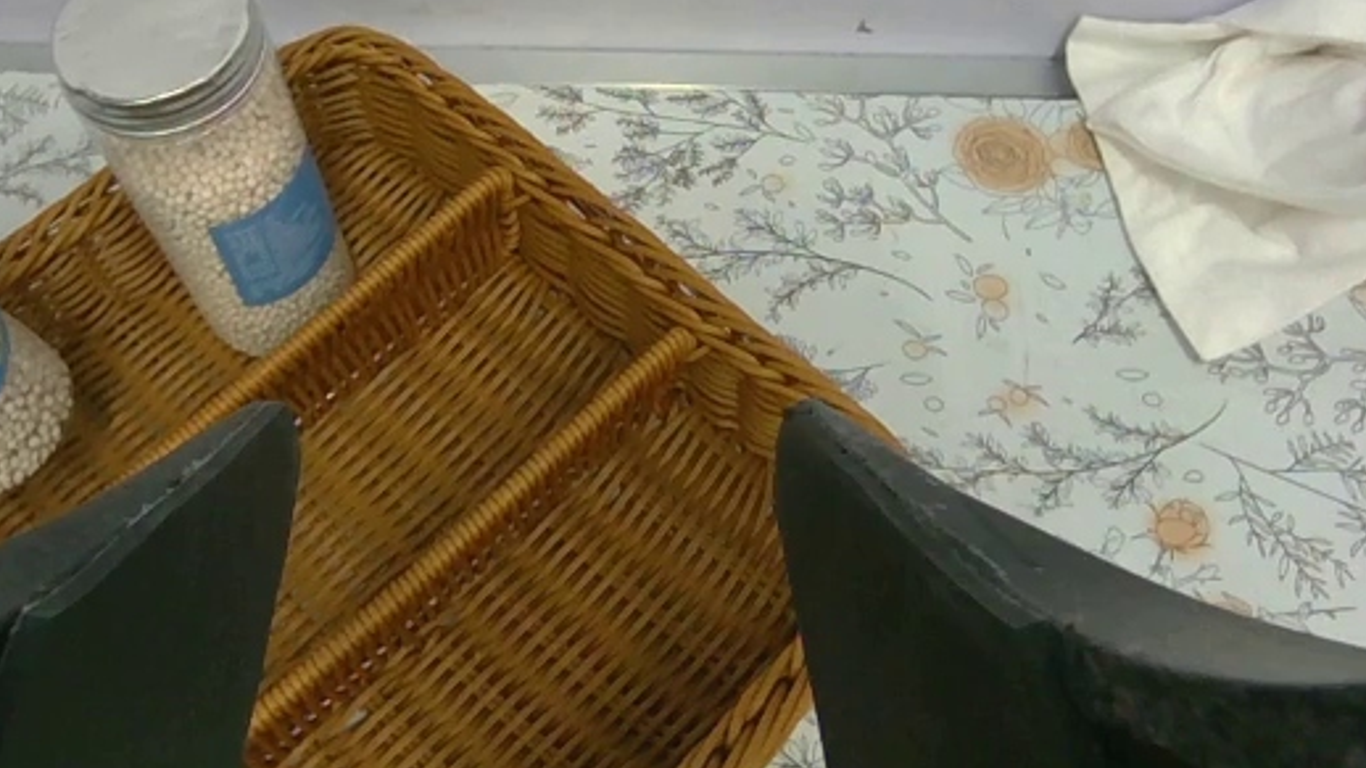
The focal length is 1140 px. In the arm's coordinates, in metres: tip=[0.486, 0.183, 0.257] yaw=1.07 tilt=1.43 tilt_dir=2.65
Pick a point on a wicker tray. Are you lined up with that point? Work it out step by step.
Wicker tray: at (536, 695)
Spot straight below the gripper: (583, 754)
Error right in the picture ≈ -0.015 m
Error up in the picture ≈ 0.018 m
Picture right, in the arm's axes = (cos(yaw), sin(yaw)) = (cos(1.07), sin(1.07)) = (0.480, 0.877)
Picture up, in the arm's axes = (-sin(yaw), cos(yaw)) = (-0.877, 0.480)
Move = error right × picture right + error up × picture up = -0.015 × (0.480, 0.877) + 0.018 × (-0.877, 0.480) = (-0.023, -0.005) m
Target = tip + move = (0.486, 0.183) + (-0.023, -0.005) = (0.463, 0.178) m
Length of the move = √((-0.023)² + (-0.005)²) = 0.024 m
Lined up (within 0.02 m)? 0.024 ≥ 0.02, so no
